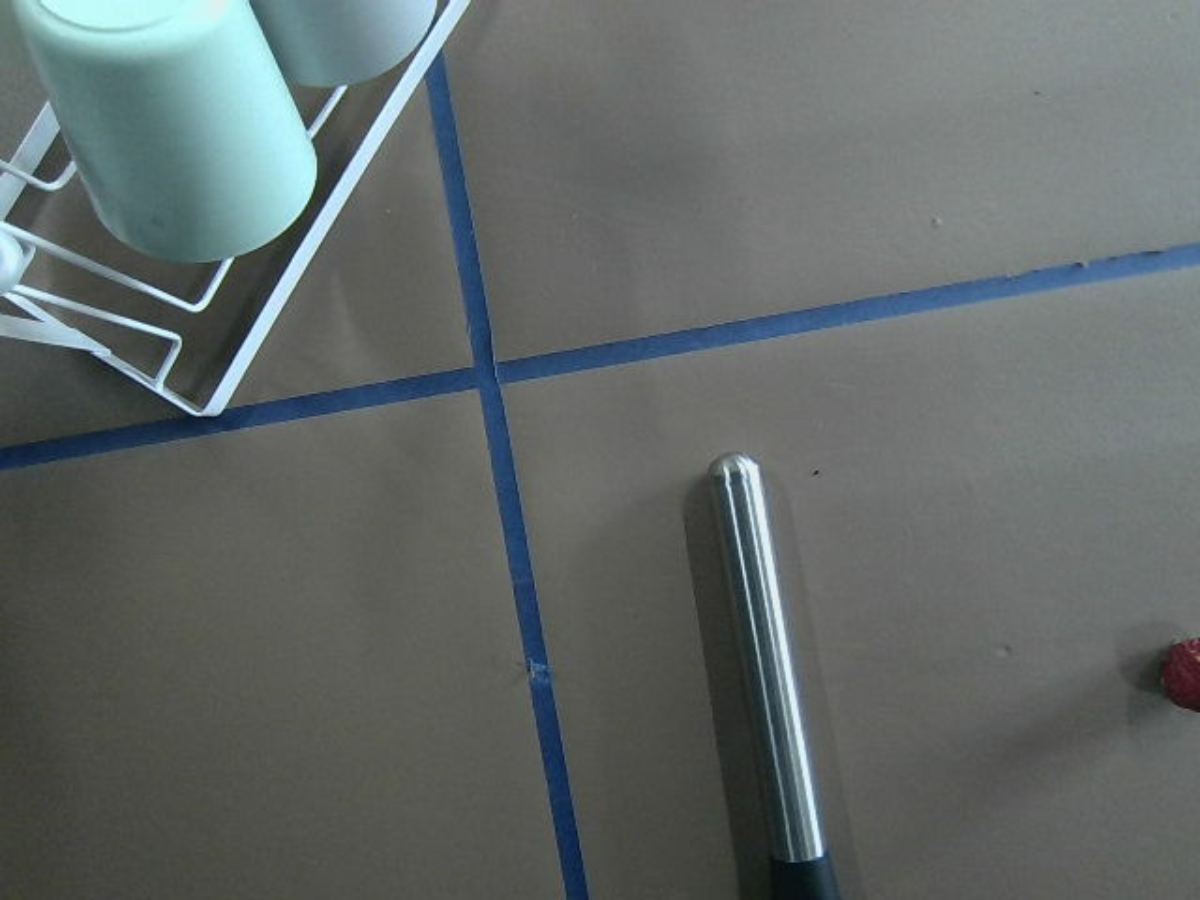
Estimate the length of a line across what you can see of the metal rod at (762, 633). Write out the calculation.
True size ≈ 17.4 cm
Edges: (733, 453), (800, 860)
Size in pixels = √((800 − 733)² + (860 − 453)²) = 412 px
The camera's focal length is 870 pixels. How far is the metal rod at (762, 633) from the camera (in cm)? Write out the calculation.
Distance = focal length × true size ÷ size in pixels = 870 × 17.4 ÷ 412 = 36.7 cm
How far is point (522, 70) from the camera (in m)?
0.382
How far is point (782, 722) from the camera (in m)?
0.369
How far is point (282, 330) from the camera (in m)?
0.385
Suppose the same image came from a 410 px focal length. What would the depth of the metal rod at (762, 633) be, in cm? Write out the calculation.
Distance = focal length × true size ÷ size in pixels = 410 × 17.4 ÷ 412 = 17.3 cm
